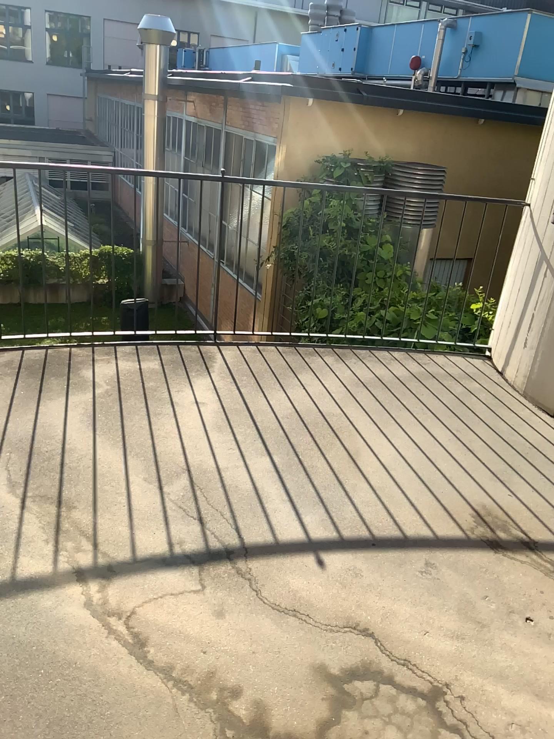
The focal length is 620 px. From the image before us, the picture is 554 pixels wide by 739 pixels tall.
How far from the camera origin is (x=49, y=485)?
2404mm

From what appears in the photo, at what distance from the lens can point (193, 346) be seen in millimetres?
3891

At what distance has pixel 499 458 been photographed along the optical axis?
9.77ft

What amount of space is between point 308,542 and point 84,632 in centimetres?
84

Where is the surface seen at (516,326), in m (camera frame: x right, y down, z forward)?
(1.44, -0.25, 3.73)

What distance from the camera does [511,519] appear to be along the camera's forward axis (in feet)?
8.31

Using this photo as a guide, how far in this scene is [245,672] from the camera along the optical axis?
5.66 ft

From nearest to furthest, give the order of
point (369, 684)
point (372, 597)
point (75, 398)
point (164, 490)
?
point (369, 684)
point (372, 597)
point (164, 490)
point (75, 398)

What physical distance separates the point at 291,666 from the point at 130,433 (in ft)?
4.58

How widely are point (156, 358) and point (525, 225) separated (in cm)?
239

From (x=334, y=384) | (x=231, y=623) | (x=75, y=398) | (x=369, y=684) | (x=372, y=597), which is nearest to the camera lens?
(x=369, y=684)

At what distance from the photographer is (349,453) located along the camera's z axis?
2877 mm

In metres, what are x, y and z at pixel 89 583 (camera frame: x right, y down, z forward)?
(-0.60, 0.68, 1.96)

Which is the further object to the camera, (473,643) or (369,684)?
(473,643)

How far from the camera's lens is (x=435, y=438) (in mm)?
3096

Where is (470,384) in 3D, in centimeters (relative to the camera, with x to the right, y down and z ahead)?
(117, 10, 376)

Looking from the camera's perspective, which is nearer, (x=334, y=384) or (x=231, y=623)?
(x=231, y=623)

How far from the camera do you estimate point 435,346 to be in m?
4.29

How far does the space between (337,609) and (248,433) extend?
112cm

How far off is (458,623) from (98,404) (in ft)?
6.30

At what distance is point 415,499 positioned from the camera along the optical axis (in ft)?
8.50

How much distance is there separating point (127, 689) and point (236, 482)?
1026 mm
